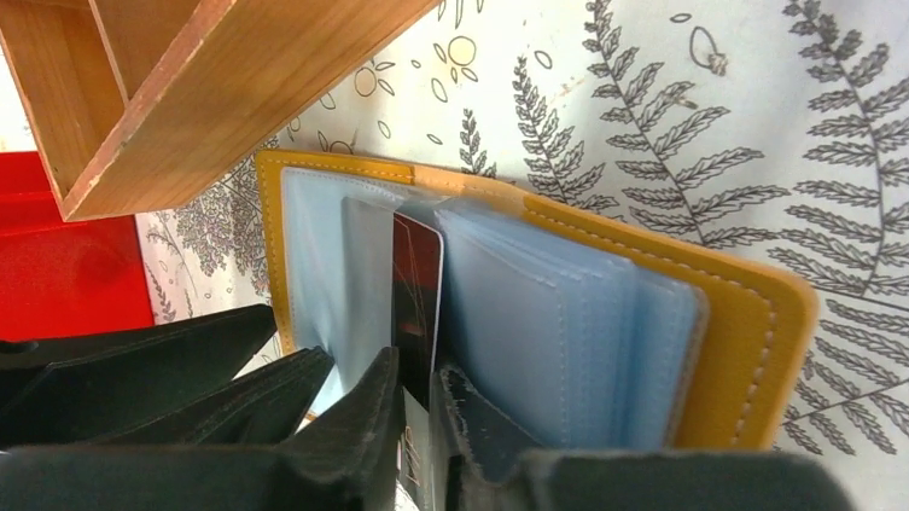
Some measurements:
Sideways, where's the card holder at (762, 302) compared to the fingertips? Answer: 0.056 meters to the right
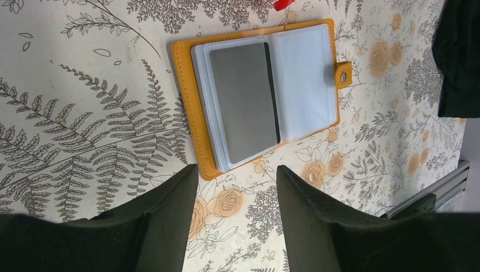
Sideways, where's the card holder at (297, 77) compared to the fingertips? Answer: 0.049 meters to the right
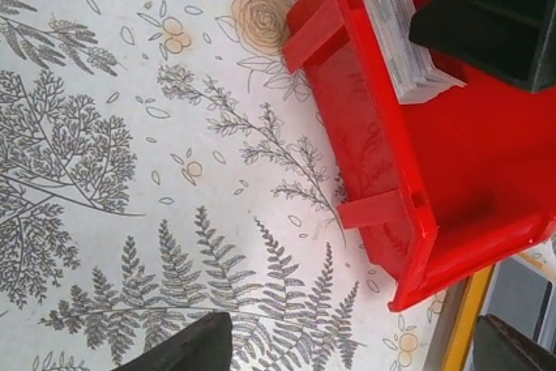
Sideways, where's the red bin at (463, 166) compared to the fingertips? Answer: 0.066 meters to the right
